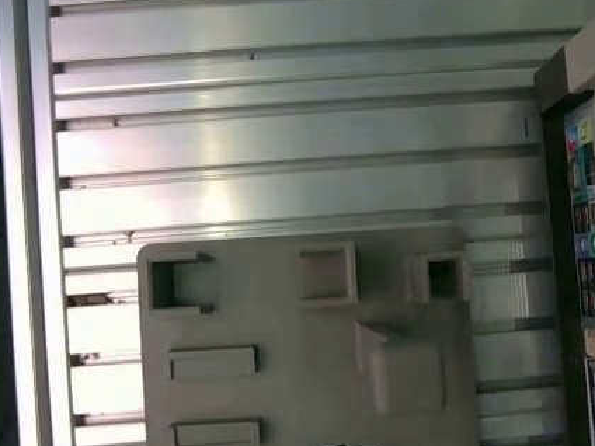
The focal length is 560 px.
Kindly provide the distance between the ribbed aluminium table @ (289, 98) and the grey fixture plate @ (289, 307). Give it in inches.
It's about 5.6 inches.
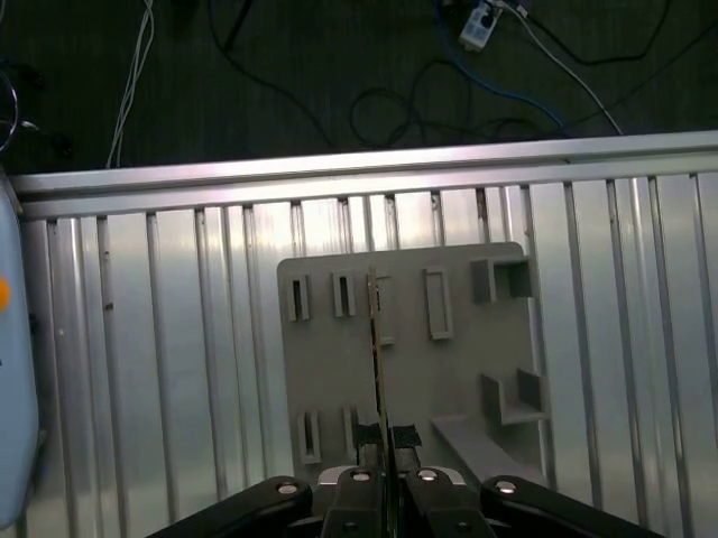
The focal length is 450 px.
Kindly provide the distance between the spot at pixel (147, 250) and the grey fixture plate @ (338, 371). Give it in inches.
It's about 7.4 inches.
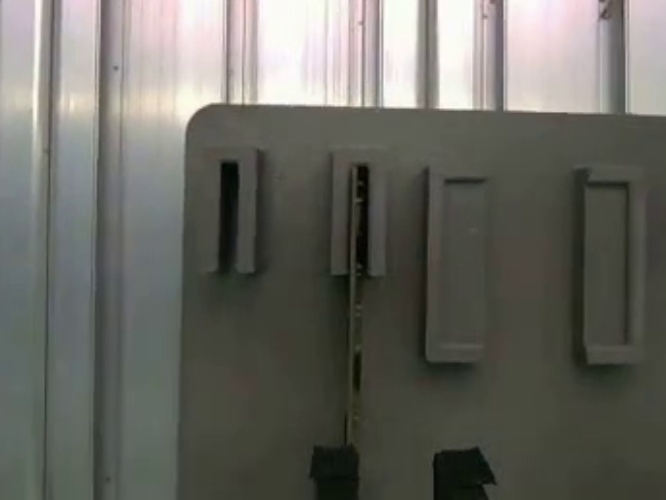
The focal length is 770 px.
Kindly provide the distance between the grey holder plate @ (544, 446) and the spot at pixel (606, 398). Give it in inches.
It's about 1.0 inches.
